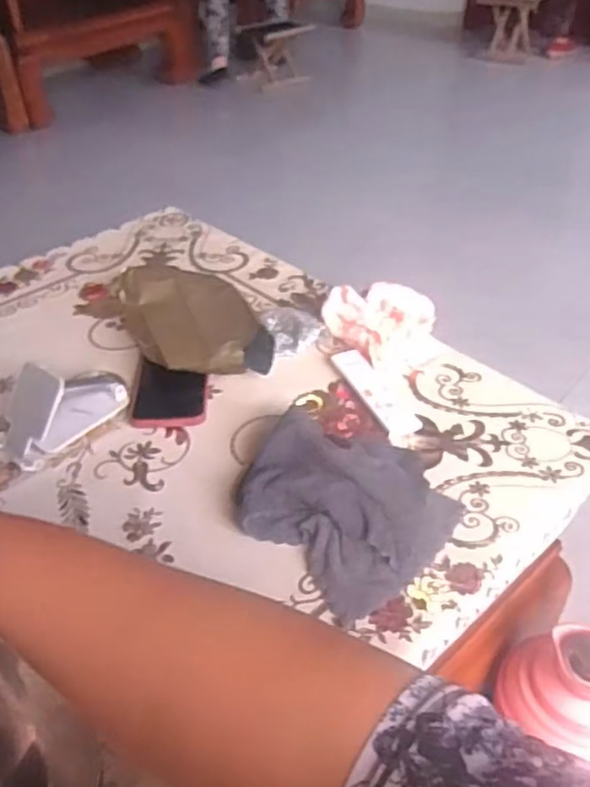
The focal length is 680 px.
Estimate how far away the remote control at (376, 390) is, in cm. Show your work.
Edges: (343, 351), (410, 436)
True size parallel to the image plane ≈ 11.7 cm
Size in pixels = sqrt((410 - 343)^2 + (436 - 351)^2) = 108 px
Distance from the camera = focal length * true size / size in pixels = 680 * 11.7 / 108 = 73.7 cm
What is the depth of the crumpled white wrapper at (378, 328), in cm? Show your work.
Edges: (321, 317), (436, 317)
True size parallel to the image plane ≈ 13.6 cm
Size in pixels = 436 - 321 = 115 px
Distance from the camera = focal length * true size / size in pixels = 680 * 13.6 / 115 = 80.4 cm
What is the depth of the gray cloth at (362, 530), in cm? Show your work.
Edges: (269, 430), (420, 573)
True size parallel to the image plane ≈ 18.5 cm
Size in pixels = sqrt((420 - 269)^2 + (573 - 430)^2) = 208 px
Distance from the camera = focal length * true size / size in pixels = 680 * 18.5 / 208 = 60.5 cm
